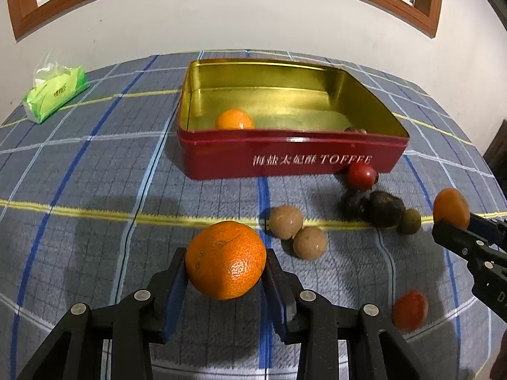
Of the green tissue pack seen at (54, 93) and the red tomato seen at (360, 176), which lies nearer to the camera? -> The red tomato
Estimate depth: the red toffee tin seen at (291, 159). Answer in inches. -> 7.0 inches
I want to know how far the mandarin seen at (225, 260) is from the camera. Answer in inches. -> 3.7 inches
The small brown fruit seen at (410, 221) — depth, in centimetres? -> 14.3 centimetres
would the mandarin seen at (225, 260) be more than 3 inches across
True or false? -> False
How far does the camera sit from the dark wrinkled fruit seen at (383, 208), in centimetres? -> 14.6 centimetres
